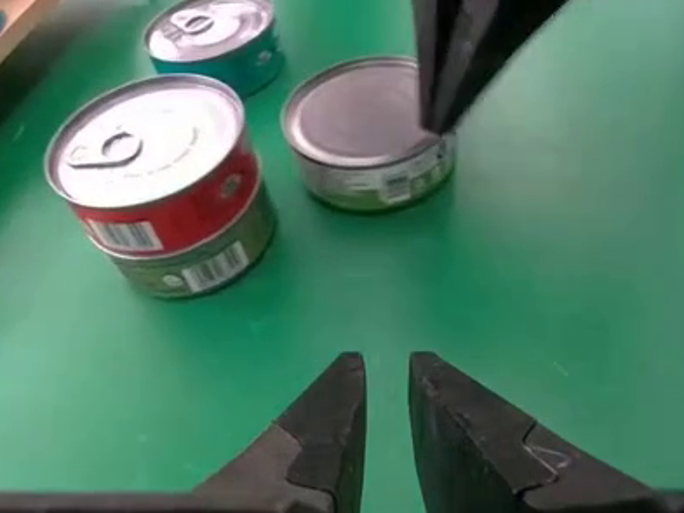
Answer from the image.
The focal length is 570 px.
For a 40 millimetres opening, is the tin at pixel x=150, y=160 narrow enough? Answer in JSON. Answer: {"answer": false}
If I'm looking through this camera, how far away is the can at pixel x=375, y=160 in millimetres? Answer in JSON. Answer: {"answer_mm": 256}
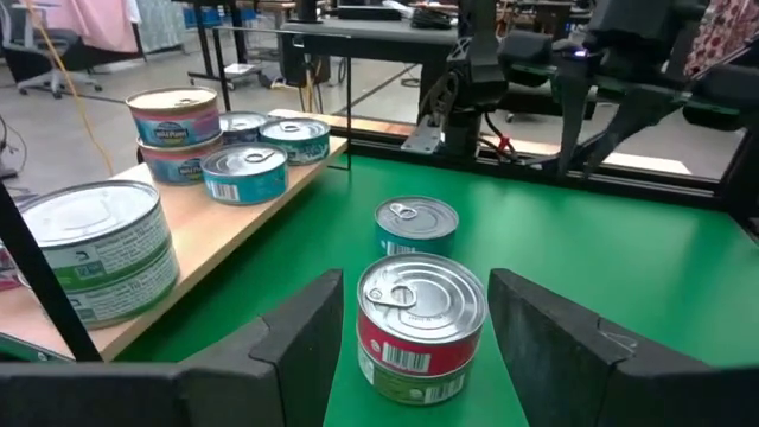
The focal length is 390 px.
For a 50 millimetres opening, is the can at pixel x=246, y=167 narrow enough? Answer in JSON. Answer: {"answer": false}
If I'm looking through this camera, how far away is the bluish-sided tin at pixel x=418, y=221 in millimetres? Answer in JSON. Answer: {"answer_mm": 389}
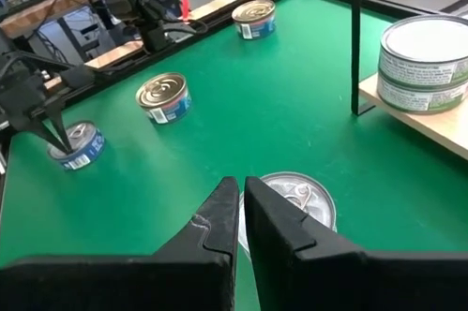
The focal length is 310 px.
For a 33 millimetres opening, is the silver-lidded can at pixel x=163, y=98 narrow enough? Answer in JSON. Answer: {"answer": false}
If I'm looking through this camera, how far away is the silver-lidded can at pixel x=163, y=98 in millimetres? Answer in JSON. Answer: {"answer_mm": 478}
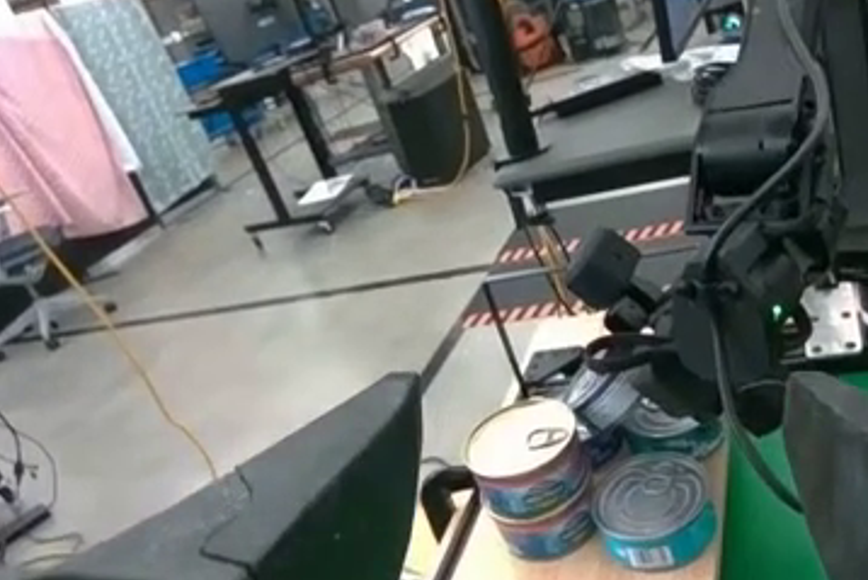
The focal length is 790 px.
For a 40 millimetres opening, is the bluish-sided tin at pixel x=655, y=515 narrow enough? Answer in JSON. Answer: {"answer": false}
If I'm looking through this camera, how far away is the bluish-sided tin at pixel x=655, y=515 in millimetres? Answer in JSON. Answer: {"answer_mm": 534}
